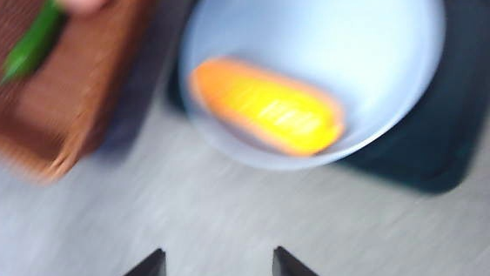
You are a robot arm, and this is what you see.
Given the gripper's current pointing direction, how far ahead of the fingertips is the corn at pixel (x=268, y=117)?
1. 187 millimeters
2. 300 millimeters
1
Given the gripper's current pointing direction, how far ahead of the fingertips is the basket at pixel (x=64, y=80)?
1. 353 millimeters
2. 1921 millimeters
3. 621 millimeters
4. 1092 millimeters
1
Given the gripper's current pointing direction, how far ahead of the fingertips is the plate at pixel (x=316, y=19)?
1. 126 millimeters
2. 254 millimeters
2
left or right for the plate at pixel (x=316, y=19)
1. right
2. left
1
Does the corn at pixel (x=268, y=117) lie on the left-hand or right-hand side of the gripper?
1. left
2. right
2
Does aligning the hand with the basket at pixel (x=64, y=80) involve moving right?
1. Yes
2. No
2
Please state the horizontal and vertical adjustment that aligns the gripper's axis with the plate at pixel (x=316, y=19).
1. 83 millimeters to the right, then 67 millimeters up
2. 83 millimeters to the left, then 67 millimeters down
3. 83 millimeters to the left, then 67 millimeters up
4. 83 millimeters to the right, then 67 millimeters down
1
